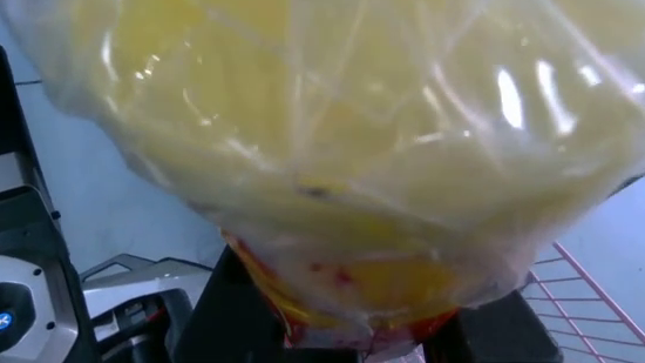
How far away does the spot at pixel column 14, row 138 sit from the point where this was shot?
410 millimetres
How far apart are the spot at pixel column 638, row 195 and the spot at pixel column 65, row 333 in real space, point to point?
1473 millimetres
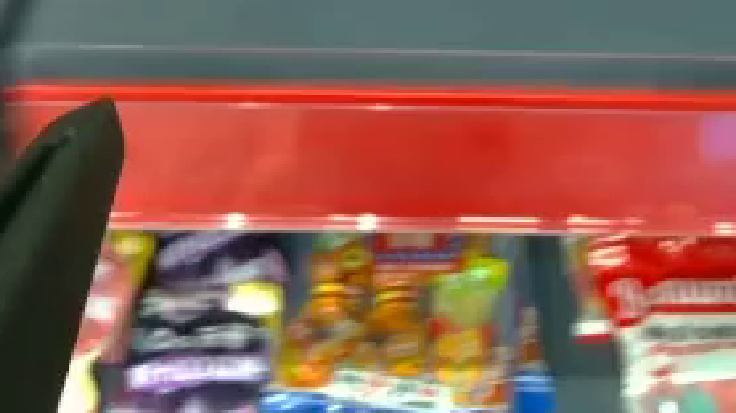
How far away does the spot at pixel column 173, row 401 sit from the point where this was shot?
486 millimetres
How far apart are the spot at pixel column 536, row 345 and the spot at pixel column 305, row 41 in real space, point to point?
344 millimetres
